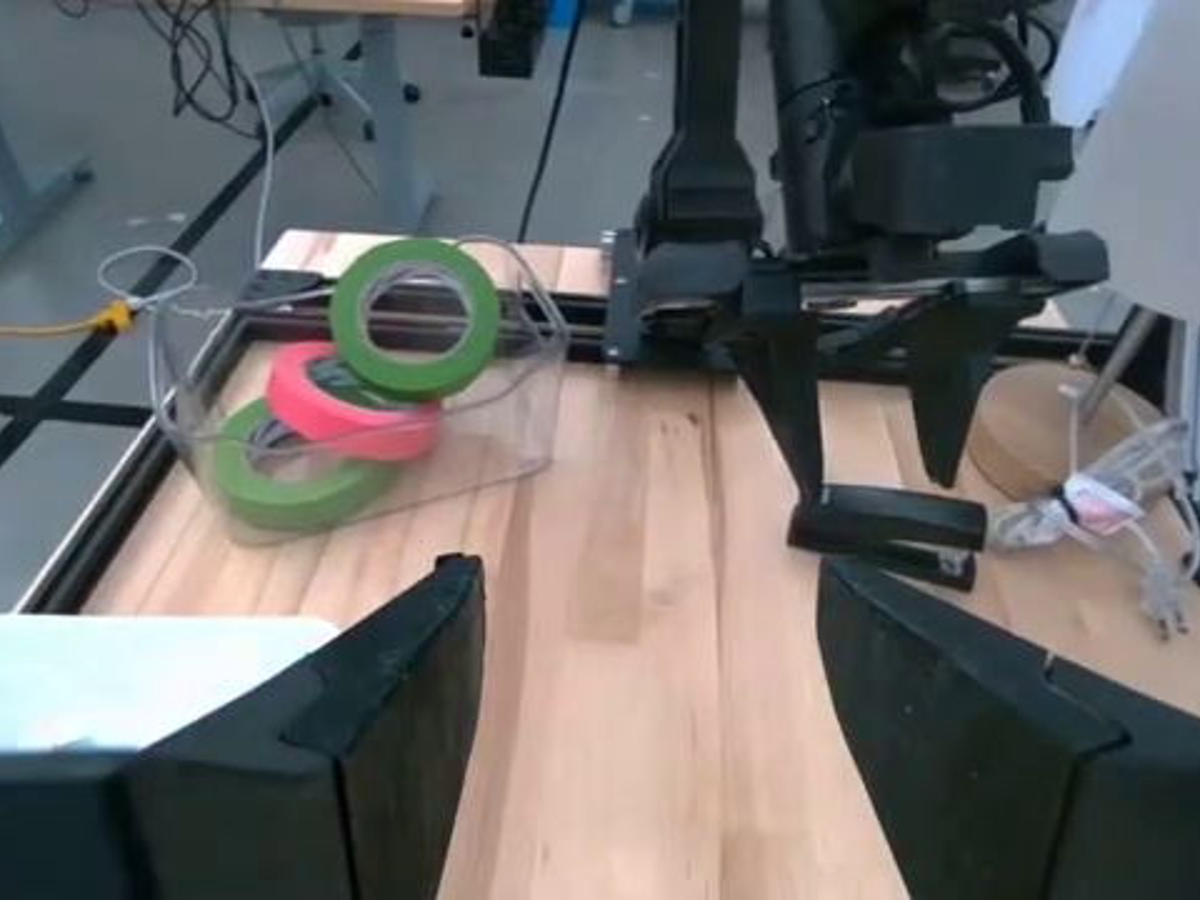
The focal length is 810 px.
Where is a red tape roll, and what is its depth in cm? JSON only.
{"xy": [368, 426], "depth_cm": 52.8}
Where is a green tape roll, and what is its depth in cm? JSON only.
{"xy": [413, 378], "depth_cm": 55.6}
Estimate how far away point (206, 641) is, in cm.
39.8
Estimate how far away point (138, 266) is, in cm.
234.3
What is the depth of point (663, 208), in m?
0.570
